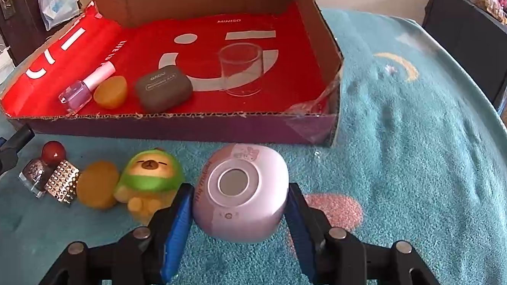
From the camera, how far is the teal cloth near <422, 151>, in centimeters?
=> Looks like 14.2 centimeters.
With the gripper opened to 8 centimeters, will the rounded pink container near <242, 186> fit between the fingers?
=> yes
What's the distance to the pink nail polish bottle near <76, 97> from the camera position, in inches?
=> Roughly 8.1 inches from the viewpoint.
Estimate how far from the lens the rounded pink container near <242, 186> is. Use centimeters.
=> I'd say 10.3 centimeters.
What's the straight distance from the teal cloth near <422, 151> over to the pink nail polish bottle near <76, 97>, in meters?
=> Around 0.333 meters.
